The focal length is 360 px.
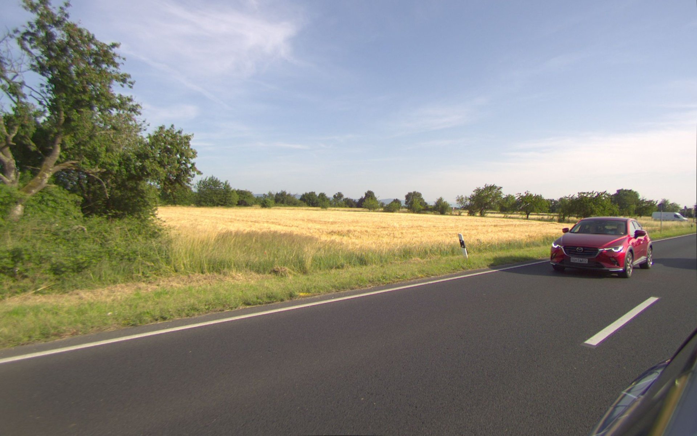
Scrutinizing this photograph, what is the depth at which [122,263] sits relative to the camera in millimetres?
8732

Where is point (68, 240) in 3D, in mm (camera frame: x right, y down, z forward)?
(-6465, 599, 8449)

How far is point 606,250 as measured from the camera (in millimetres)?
8976

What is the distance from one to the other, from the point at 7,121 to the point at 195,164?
21.8ft

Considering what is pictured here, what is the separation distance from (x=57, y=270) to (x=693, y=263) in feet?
58.5

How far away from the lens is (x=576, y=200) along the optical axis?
59.5 meters

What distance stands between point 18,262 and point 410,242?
1389 centimetres

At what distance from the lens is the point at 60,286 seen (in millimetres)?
7674

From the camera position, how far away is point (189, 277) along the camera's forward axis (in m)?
9.12

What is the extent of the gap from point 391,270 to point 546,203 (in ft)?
218

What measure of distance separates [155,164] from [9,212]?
5.69 meters

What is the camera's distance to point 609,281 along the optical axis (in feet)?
27.7

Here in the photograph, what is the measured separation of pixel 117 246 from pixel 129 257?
1.18 ft

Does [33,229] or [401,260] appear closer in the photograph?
[33,229]

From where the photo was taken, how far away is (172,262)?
9.32 m

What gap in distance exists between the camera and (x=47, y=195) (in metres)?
14.4

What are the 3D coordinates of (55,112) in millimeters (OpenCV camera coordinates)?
(-11628, -3932, 14543)

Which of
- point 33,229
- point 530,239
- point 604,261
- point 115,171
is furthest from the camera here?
point 530,239

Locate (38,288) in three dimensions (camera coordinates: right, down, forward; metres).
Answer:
(-6.28, 1.47, 7.41)

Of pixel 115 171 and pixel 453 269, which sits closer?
pixel 453 269

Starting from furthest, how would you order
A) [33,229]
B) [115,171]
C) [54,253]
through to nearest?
[115,171], [33,229], [54,253]

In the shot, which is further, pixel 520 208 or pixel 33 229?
pixel 520 208

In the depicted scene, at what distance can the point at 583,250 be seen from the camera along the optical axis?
31.0 ft
